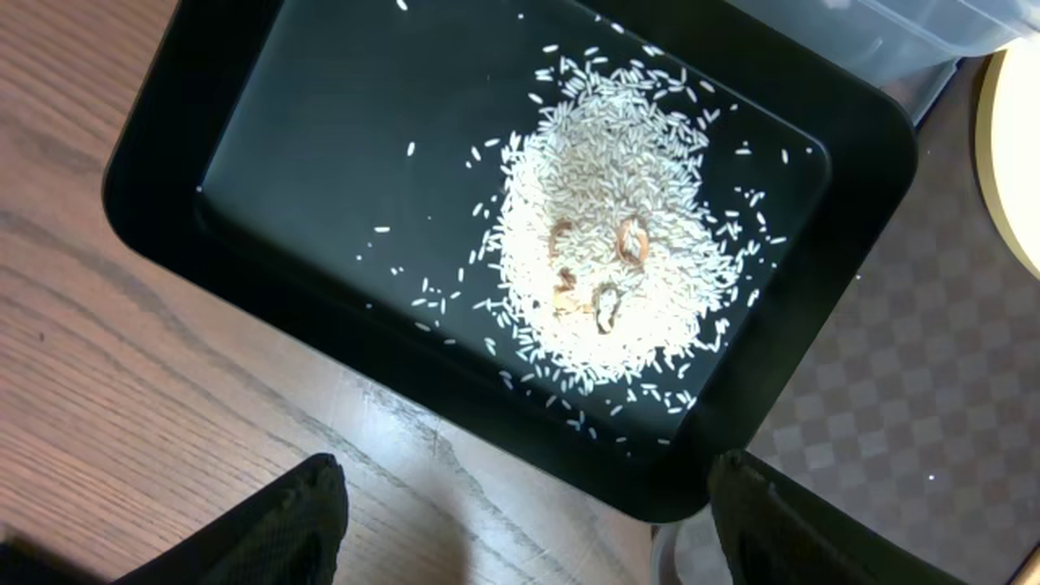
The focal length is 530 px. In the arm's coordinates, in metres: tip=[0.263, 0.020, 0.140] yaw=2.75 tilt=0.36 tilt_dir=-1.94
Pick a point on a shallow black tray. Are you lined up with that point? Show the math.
Shallow black tray: at (251, 194)
Where the gripper would land: (523, 334)
Error right in the image ≈ -0.126 m
Error up in the image ≈ 0.062 m
Image right, in the arm's axes = (cos(yaw), sin(yaw)) = (cos(2.75), sin(2.75)) = (-0.924, 0.382)
Image up, in the arm's axes = (-sin(yaw), cos(yaw)) = (-0.382, -0.924)
Move = error right × image right + error up × image up = -0.126 × (-0.924, 0.382) + 0.062 × (-0.382, -0.924) = (0.093, -0.105) m
Target = tip + move = (0.263, 0.020) + (0.093, -0.105) = (0.356, -0.085) m
Distance to move = √(0.093² + (-0.105)²) = 0.140 m
Lined up (within 0.02 m)? 0.140 ≥ 0.02, so no
